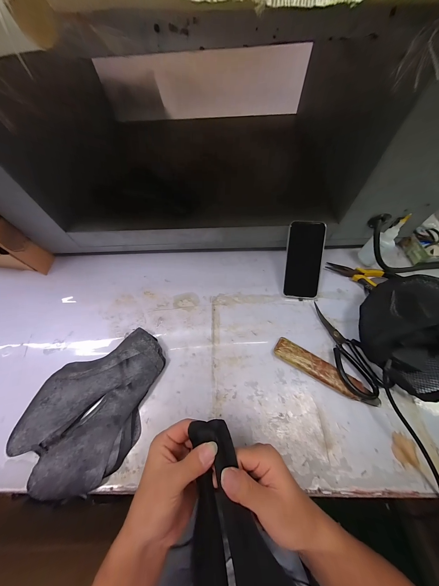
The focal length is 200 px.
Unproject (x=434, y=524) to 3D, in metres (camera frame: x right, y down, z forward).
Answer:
(0.746, 0.804, 0.701)

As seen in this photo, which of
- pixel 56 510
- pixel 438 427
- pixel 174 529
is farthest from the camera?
pixel 56 510

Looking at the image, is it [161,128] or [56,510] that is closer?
[161,128]

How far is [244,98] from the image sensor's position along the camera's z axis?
67.3 cm

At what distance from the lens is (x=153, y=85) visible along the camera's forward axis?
617 millimetres

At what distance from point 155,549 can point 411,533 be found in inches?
44.22

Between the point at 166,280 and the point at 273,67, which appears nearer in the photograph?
the point at 166,280

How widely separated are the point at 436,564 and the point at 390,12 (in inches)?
56.59

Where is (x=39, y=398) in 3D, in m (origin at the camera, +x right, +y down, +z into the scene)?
(-0.330, 0.193, 0.369)

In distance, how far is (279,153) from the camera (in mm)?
745

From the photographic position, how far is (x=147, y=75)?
1.956 ft

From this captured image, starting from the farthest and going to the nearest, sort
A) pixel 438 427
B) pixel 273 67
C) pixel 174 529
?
pixel 273 67, pixel 438 427, pixel 174 529

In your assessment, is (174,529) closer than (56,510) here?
Yes

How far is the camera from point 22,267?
494 mm

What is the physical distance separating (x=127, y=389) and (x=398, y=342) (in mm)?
462

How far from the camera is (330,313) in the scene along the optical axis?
1.433 feet

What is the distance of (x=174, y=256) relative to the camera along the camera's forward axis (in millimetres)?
534

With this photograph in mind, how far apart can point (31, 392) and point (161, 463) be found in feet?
1.023

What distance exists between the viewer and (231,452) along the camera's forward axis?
0.765 ft

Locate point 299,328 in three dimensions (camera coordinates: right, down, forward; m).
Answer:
(0.168, 0.074, 0.423)

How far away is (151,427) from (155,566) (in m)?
0.154

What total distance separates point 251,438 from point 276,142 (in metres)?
0.896

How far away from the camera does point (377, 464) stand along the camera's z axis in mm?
315
